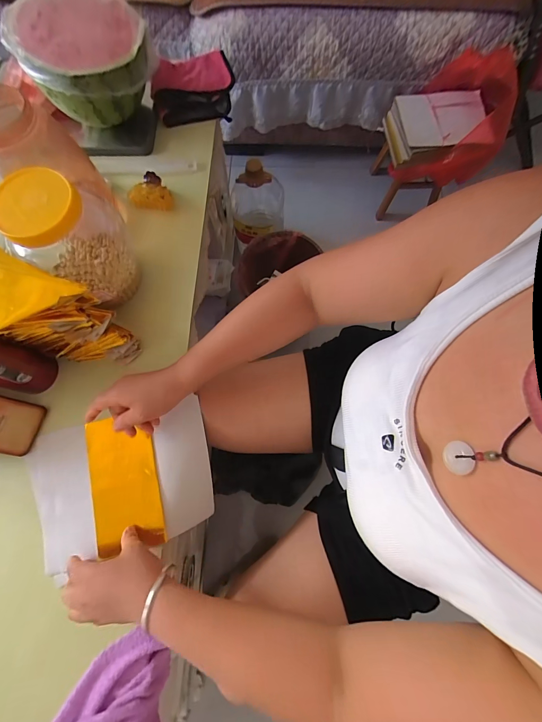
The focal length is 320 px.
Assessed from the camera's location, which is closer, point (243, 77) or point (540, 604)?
point (540, 604)

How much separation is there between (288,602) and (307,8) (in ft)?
4.197

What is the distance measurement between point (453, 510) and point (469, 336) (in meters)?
0.135

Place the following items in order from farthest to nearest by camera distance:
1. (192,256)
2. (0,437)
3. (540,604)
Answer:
(192,256), (0,437), (540,604)

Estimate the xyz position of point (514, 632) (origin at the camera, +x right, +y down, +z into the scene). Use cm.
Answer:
(15.1, 16.9, 19.7)

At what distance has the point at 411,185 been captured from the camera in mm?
1040

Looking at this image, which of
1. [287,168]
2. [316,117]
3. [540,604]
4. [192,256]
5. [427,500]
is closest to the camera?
[540,604]

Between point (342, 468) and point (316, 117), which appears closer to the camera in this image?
point (342, 468)

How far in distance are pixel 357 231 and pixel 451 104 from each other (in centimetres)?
45.0

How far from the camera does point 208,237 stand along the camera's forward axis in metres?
0.606

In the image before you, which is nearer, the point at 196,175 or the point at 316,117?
the point at 196,175

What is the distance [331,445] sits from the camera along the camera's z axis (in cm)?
49.4

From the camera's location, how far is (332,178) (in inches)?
47.57

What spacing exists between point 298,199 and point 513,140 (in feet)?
2.497

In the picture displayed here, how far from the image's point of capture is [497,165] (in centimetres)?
116.5

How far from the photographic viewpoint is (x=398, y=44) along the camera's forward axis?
0.851 meters

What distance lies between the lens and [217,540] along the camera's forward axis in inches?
48.49

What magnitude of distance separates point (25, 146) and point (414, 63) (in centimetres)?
102.6

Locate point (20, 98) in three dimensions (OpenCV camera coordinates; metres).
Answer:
(-0.308, -0.324, 0.389)

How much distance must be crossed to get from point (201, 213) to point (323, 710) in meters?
0.678

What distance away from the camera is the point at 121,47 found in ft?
1.654

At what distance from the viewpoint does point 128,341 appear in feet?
1.559

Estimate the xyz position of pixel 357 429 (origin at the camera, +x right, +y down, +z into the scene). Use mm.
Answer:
(99, 77, 359)
